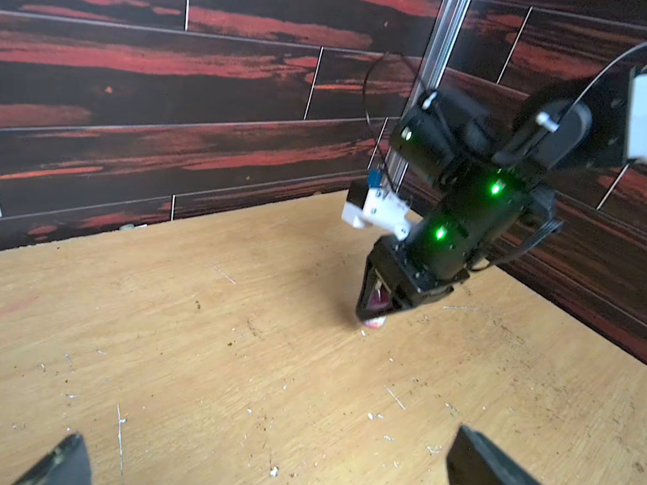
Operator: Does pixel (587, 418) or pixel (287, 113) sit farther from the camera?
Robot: Pixel (287, 113)
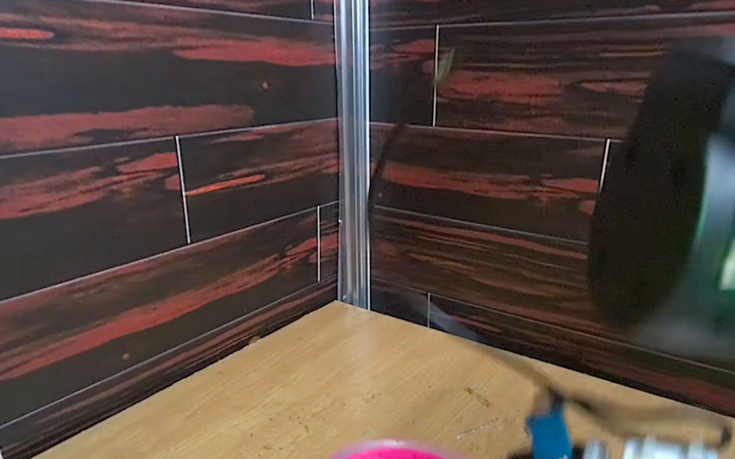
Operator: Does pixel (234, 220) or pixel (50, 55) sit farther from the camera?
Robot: Pixel (234, 220)
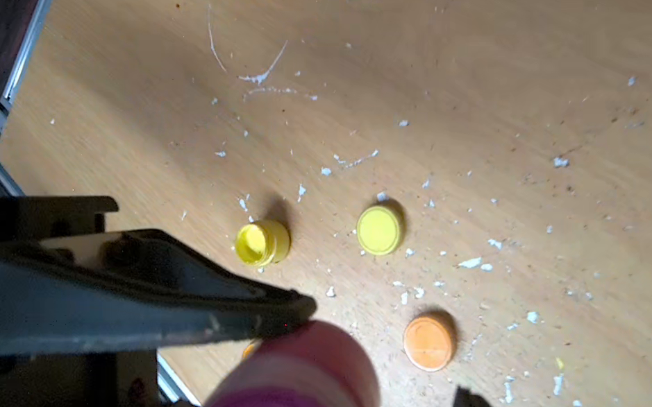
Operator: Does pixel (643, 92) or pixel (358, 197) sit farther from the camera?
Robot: Pixel (358, 197)
